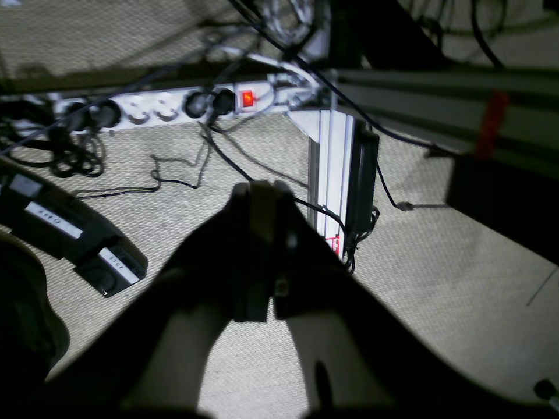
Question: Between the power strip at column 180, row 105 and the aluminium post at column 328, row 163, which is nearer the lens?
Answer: the power strip

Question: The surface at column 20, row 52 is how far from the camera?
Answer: approx. 47.8 cm

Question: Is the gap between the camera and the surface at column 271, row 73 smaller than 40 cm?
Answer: nope

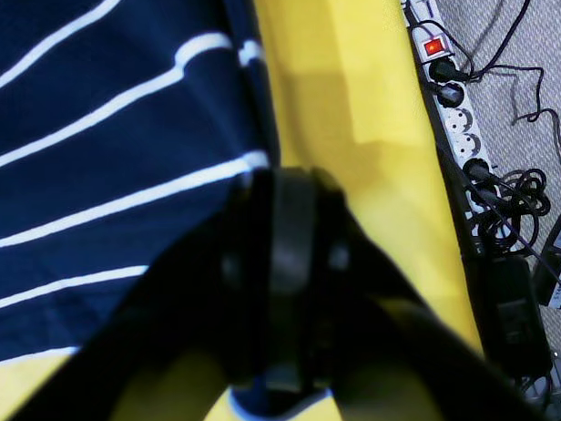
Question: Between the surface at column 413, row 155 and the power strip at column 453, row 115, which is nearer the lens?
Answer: the surface at column 413, row 155

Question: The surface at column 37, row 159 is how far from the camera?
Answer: approx. 18.8 cm

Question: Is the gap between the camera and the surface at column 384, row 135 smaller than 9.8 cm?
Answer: nope

